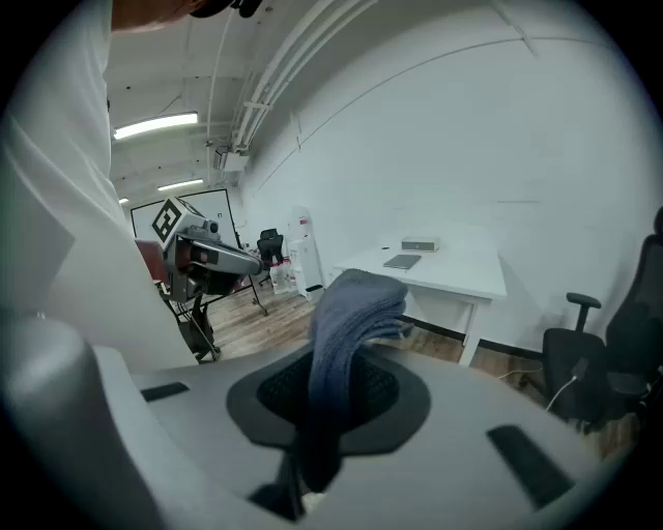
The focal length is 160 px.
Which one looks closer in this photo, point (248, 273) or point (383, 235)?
point (248, 273)

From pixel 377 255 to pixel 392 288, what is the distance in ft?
3.343

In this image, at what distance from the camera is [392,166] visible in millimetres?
1077

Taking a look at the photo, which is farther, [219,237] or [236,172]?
[236,172]

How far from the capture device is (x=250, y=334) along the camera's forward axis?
149.1 centimetres

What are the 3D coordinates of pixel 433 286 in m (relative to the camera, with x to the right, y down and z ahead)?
(0.414, 0.100, 0.569)

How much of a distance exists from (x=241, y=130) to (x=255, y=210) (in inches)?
77.26

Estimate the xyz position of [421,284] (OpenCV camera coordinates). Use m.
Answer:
(0.377, 0.095, 0.607)

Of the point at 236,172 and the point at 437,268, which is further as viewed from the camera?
the point at 236,172

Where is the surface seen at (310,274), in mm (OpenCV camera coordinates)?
(-298, 178, 2104)

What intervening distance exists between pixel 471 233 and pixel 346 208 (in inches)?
44.14

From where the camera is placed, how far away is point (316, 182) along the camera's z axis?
1.752m

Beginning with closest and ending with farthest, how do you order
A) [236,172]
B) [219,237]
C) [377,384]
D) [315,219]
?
[377,384], [219,237], [315,219], [236,172]

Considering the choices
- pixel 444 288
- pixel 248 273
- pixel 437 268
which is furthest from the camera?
pixel 437 268

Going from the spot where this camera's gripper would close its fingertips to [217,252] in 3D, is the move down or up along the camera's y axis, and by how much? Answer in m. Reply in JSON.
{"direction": "up", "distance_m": 0.067}

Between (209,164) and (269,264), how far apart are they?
2836 millimetres

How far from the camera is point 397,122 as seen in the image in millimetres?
909

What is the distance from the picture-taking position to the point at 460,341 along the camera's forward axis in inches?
39.43

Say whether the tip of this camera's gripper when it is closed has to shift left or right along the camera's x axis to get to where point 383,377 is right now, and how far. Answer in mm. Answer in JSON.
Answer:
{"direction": "right", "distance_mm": 33}

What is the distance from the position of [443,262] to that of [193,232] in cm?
97.9

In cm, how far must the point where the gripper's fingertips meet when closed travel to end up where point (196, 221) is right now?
25.5

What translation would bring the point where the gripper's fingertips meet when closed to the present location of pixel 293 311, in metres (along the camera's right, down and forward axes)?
(-0.475, 0.566, 1.774)

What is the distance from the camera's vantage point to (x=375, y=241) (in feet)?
4.624

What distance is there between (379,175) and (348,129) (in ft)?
1.923

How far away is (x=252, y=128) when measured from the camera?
1774mm

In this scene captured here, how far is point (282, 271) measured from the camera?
238.3 cm

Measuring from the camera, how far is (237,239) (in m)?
1.732
